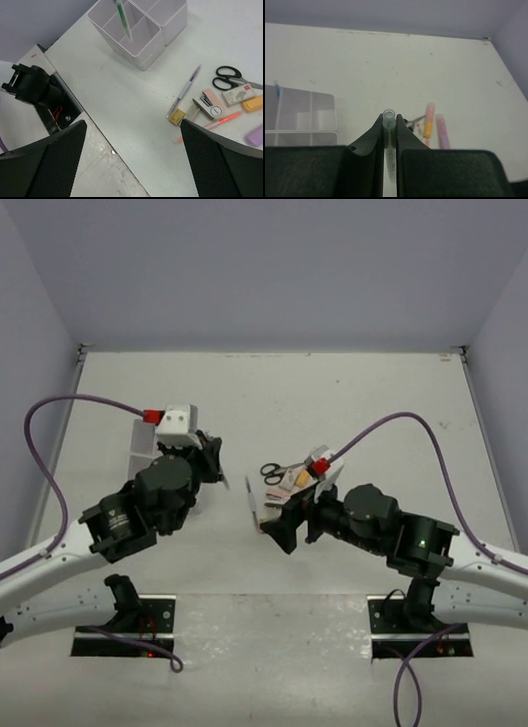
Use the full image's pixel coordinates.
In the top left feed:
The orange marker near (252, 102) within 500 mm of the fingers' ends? Yes
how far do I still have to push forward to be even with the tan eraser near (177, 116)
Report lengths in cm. Close to 11.5 cm.
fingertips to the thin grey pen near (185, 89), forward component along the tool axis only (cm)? The thin grey pen near (185, 89): 17.4 cm.
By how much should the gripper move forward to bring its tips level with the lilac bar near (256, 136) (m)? Something like 0.053 m.
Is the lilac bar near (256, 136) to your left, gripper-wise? No
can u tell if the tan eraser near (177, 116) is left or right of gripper Right, judging by the image.
